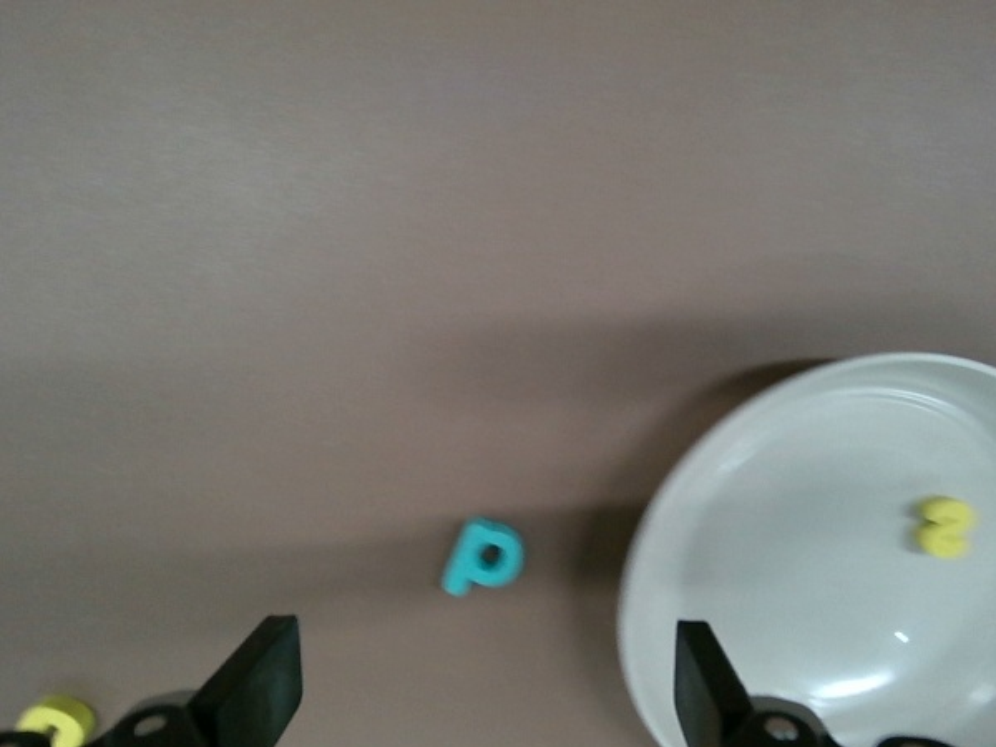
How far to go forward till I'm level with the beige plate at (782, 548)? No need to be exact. 9 cm
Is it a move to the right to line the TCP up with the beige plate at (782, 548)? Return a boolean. True
